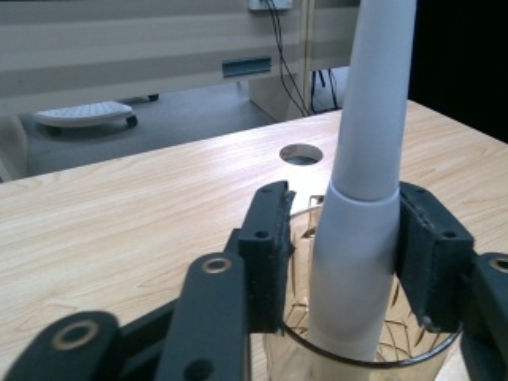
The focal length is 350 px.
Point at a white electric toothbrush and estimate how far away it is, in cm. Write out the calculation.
Location: (357, 227)
Opposite edges: (332, 174), (397, 181)
Apparent size = sqrt((397 - 332)^2 + (181 - 174)^2) = 65 px
Actual size: about 1.6 cm
Depth = focal length * actual size / apparent size = 350 * 1.6 / 65 = 8.6 cm
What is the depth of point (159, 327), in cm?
6.5
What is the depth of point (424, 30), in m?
1.27
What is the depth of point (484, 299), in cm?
6.3
